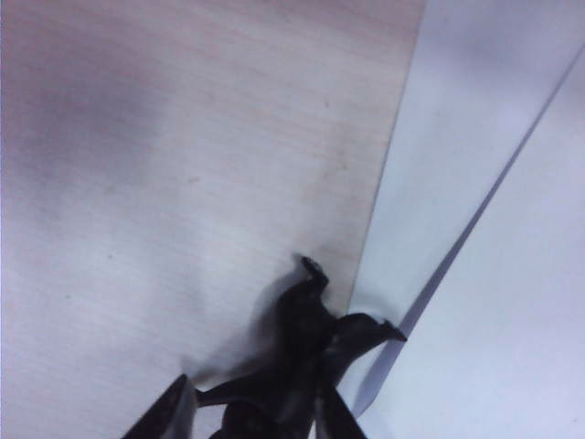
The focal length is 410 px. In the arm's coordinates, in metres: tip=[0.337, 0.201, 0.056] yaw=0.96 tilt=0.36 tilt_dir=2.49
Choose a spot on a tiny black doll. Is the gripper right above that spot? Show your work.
Tiny black doll: at (302, 347)
Going straight down, the gripper lands at: (266, 332)
Gap right in the picture ≈ 0.009 m
Gap up in the picture ≈ 0.000 m
Picture right, in the arm's axes = (cos(yaw), sin(yaw)) = (cos(0.96), sin(0.96)) = (0.574, 0.819)
Picture up, in the arm's axes = (-sin(yaw), cos(yaw)) = (-0.819, 0.574)
Move = gap right × picture right + gap up × picture up = 0.009 × (0.574, 0.819) + 0.000 × (-0.819, 0.574) = (0.005, 0.007) m
New position = tip + move = (0.337, 0.201) + (0.005, 0.007) = (0.342, 0.208) m
Length of the move = √(0.005² + 0.007²) = 0.009 m
Lined up (within 0.02 m)? 0.009 < 0.02, so yes
